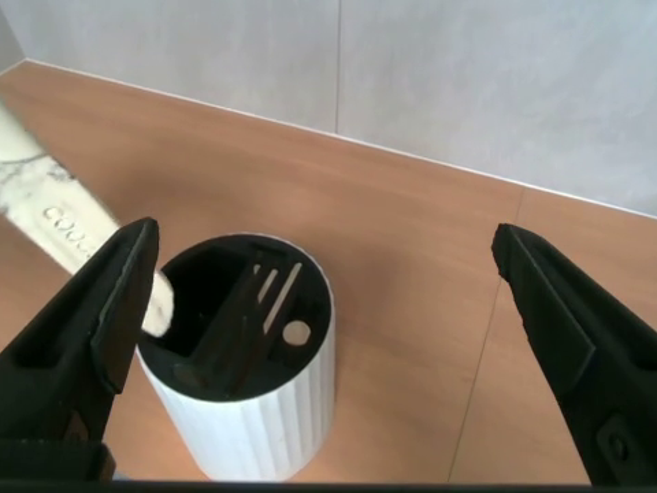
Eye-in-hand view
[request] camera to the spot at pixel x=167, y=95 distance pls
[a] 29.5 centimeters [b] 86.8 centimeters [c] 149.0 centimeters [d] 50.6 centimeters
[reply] [b] 86.8 centimeters
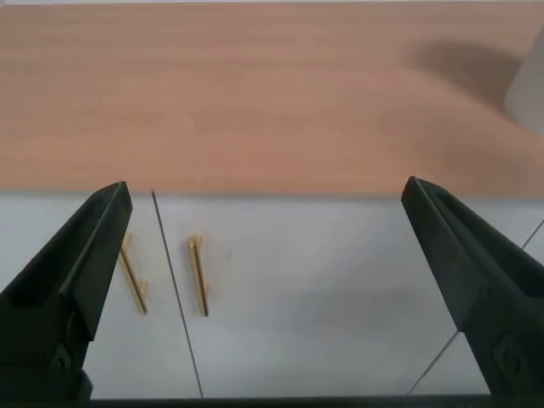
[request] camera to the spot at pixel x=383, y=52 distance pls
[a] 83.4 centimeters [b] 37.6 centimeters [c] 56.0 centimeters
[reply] [c] 56.0 centimeters
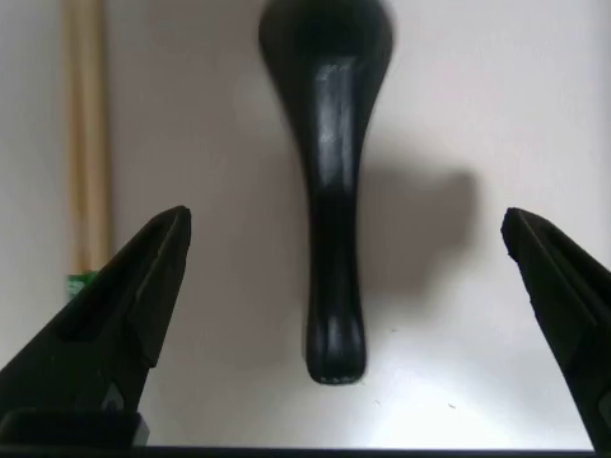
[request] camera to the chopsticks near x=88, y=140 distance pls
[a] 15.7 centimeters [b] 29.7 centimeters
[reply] [a] 15.7 centimeters
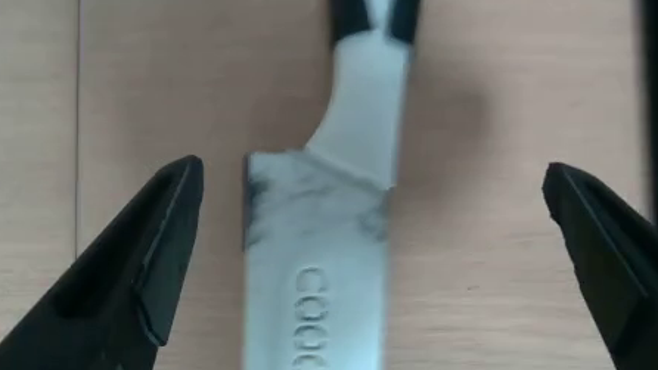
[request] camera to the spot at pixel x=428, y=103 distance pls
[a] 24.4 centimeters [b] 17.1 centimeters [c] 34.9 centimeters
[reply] [b] 17.1 centimeters
